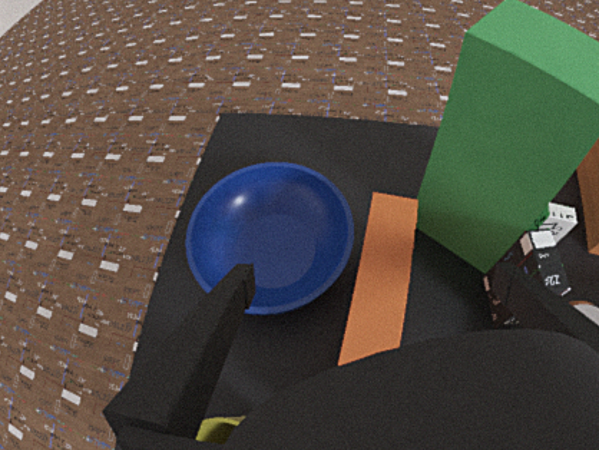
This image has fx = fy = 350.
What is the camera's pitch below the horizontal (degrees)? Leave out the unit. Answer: 60
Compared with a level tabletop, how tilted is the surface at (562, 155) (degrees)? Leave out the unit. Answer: 90
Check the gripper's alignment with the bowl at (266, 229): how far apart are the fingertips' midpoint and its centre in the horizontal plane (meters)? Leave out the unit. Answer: 0.08
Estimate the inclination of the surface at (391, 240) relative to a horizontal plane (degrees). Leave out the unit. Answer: 0
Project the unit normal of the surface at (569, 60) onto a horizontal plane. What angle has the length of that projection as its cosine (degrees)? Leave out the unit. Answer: 90
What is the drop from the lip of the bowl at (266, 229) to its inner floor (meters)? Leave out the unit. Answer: 0.03
